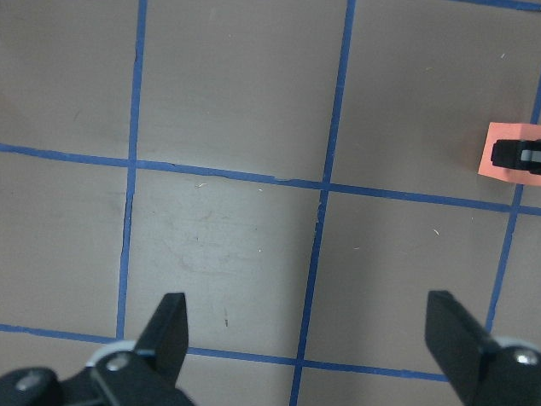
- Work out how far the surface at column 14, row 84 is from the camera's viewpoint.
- Its depth is about 48.2 cm.
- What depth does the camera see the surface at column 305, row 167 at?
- 49.3 cm from the camera.
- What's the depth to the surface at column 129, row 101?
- It's 48.3 cm away.
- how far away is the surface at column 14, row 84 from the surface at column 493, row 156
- I'd say 54.8 cm.
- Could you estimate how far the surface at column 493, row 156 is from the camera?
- The camera is 39.9 cm from the surface at column 493, row 156.
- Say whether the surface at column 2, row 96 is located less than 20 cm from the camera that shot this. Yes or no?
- no
